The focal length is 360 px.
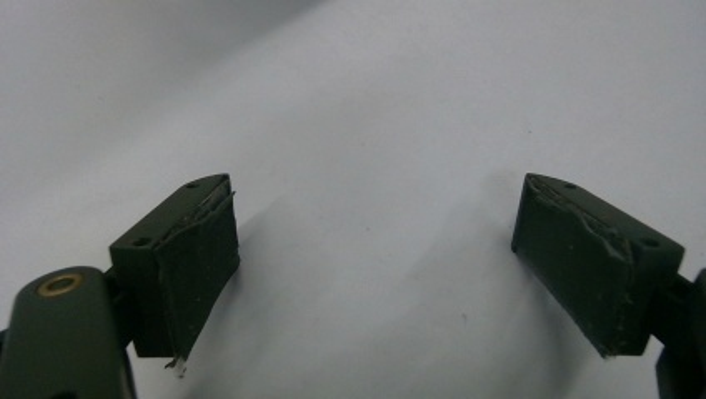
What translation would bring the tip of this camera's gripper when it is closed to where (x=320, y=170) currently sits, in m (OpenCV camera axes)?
(-0.020, -0.011, 0.004)

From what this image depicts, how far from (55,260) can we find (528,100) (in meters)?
0.16

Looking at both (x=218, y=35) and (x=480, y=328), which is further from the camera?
(x=218, y=35)

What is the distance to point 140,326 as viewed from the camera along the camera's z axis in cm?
6.5

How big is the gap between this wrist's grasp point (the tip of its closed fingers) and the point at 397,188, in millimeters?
7

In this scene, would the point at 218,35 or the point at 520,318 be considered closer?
the point at 520,318

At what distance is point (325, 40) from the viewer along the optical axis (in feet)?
0.47

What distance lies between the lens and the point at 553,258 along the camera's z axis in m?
0.08

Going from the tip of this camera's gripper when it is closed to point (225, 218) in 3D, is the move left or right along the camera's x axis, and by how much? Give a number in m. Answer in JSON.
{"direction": "left", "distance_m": 0.041}

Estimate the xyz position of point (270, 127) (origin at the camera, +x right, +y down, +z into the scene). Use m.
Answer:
(-0.028, -0.025, 0.124)

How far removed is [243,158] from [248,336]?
2.19 inches

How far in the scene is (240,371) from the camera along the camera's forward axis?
0.296ft

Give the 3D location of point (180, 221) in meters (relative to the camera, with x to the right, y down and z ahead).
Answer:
(-0.034, 0.004, 0.070)

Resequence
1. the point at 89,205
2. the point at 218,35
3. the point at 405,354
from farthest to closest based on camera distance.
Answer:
1. the point at 218,35
2. the point at 89,205
3. the point at 405,354

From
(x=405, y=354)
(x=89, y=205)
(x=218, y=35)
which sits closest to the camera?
(x=405, y=354)

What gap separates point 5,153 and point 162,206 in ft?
0.31

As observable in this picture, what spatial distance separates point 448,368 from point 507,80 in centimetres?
9.9

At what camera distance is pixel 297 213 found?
0.11 m

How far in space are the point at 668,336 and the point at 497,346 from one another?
37 mm

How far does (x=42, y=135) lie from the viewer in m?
0.13

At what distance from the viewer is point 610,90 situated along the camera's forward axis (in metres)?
0.13

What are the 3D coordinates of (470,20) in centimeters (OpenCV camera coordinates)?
(4.7, -7.2, 14.4)

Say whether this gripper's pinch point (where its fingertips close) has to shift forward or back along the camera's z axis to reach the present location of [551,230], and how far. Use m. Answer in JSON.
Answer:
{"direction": "back", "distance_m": 0.031}

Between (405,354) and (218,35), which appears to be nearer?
(405,354)

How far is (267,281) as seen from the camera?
100 mm

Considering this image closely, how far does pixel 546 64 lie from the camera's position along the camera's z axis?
13.3 cm

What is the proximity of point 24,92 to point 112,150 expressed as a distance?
50 millimetres
